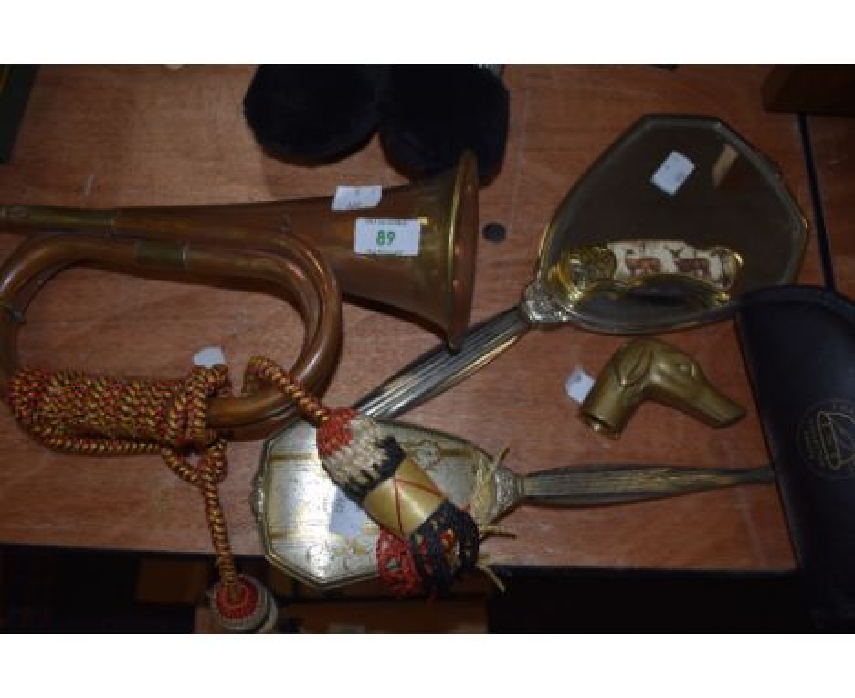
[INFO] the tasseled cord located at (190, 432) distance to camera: 63.5 centimetres
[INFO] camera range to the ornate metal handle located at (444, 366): 71.3 centimetres
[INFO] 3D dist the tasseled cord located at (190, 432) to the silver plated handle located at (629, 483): 24.8 centimetres
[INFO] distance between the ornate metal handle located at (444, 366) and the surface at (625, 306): 12.2 centimetres
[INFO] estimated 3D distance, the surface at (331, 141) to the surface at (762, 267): 28.1 centimetres
